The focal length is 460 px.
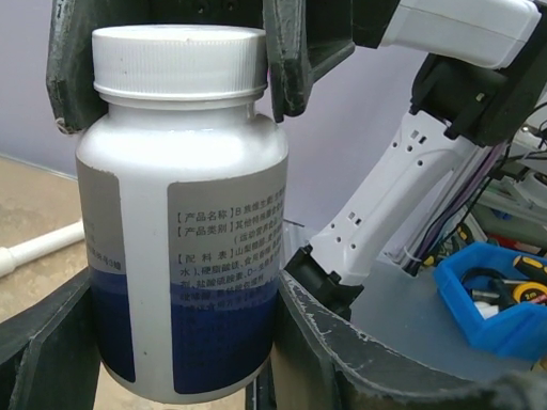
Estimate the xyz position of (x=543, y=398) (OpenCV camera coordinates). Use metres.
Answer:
(0.019, 0.014, 0.036)

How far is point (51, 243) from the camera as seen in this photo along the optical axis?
574 millimetres

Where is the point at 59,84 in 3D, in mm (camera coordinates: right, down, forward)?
(-45, -25, 91)

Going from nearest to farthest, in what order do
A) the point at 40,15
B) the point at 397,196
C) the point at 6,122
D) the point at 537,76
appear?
1. the point at 537,76
2. the point at 397,196
3. the point at 40,15
4. the point at 6,122

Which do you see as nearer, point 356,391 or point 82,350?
point 356,391

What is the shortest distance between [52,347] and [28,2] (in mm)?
729

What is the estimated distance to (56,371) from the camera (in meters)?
0.088

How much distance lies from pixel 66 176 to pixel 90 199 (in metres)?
0.708

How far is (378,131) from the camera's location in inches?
31.08

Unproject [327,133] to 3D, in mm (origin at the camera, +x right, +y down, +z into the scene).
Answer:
(86, -118, 786)

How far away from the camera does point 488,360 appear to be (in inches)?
29.80

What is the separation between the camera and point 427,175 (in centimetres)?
47.2

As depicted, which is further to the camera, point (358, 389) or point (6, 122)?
point (6, 122)

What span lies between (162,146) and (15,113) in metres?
0.785

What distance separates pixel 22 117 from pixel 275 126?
778 mm

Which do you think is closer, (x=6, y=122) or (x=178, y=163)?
(x=178, y=163)

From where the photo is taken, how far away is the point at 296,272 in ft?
1.792

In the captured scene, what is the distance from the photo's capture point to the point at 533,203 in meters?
1.320

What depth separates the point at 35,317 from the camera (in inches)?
3.64

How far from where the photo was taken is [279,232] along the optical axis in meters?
0.116

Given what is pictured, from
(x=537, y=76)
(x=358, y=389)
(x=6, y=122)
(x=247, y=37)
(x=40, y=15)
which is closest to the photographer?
(x=358, y=389)

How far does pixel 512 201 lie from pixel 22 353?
4.713 feet
